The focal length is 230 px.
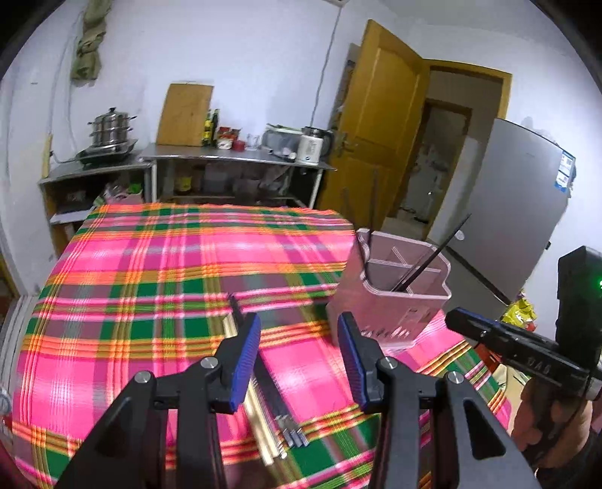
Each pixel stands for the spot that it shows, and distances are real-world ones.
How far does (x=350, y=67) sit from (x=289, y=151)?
99.6 centimetres

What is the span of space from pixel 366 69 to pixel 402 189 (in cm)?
236.0

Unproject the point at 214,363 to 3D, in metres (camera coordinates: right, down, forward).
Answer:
(-0.031, 0.039, 0.077)

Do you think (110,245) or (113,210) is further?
(113,210)

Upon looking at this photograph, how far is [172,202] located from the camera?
1.379m

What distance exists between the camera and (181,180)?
1319mm

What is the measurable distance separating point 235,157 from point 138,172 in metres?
0.540

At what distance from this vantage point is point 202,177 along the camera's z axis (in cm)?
139.7

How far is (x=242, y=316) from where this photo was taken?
12.23 inches

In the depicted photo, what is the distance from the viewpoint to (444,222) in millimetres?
2577

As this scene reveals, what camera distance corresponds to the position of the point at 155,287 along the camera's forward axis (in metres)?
0.305

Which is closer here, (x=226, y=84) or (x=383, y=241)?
(x=383, y=241)

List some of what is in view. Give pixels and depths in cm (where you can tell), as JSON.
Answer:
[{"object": "grey fridge", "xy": [508, 211]}, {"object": "plaid tablecloth", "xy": [151, 286], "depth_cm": 30.6}, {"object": "table stand steel counters", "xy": [233, 158], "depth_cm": 111.1}, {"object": "steamer pot", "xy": [111, 130]}, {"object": "kettle", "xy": [314, 145], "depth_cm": 127.4}, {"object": "yellow door", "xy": [376, 124], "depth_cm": 146.0}]

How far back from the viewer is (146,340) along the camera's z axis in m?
0.233

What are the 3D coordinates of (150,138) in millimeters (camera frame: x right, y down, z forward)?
(-979, -804, 1163)

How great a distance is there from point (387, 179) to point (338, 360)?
6.314 feet

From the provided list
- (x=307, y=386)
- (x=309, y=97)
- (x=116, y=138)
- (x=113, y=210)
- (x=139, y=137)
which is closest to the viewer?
(x=307, y=386)

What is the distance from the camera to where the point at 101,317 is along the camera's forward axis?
0.749 ft
